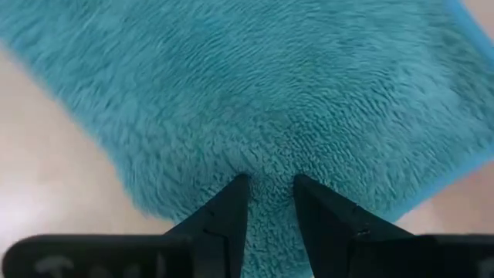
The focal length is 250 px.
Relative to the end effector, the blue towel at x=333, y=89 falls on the right.
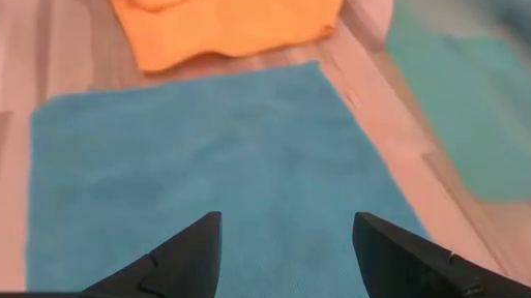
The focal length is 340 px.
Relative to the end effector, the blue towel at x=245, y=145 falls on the left.
